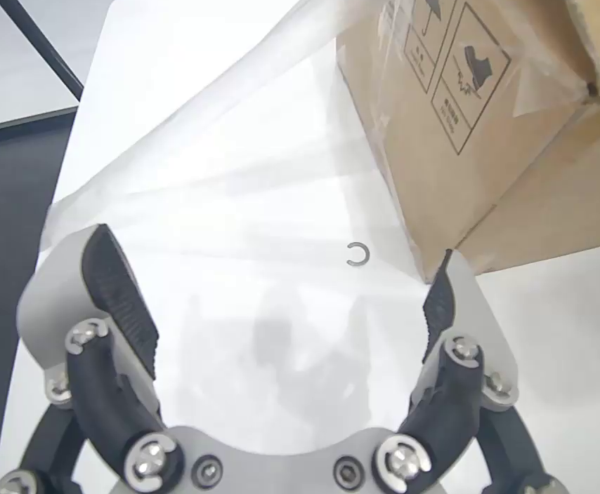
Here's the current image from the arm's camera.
Query: The surface at column 81, row 293 — depth in millimetres?
Result: 79 mm
Query: Could you estimate how far the surface at column 516, row 445 is from the camera in millimetres?
Result: 74 mm
Query: Could you estimate how far the surface at column 483, row 5 is from the camera in millimetres?
Result: 108 mm
